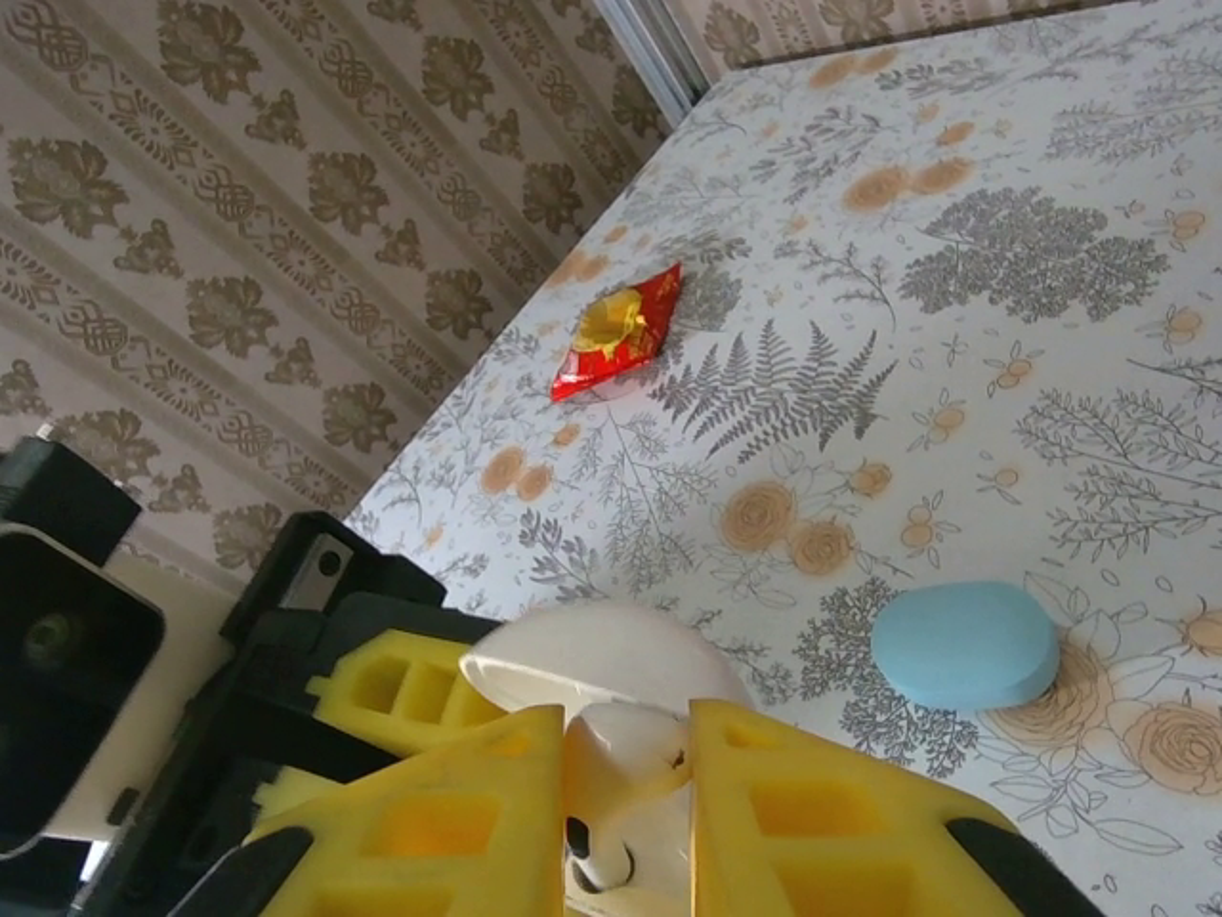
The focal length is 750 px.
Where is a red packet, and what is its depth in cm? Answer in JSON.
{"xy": [621, 323], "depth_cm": 50.9}
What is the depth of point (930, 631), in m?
0.260
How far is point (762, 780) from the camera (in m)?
0.071
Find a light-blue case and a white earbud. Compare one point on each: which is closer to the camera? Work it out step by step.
Light-blue case: pixel (967, 646), depth: about 24.9 cm
White earbud: pixel (640, 755), depth: about 8.9 cm
Compare the depths: 8.9 < 24.9
Answer: white earbud
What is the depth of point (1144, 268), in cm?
32.4
